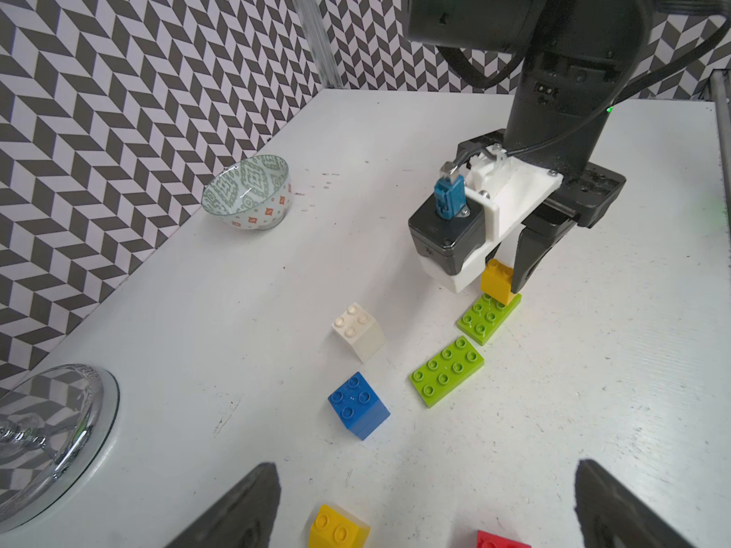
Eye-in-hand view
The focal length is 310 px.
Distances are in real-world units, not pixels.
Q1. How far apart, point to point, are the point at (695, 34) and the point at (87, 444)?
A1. ~865 mm

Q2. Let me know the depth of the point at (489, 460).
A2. ~215 mm

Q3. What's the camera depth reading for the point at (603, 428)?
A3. ~204 mm

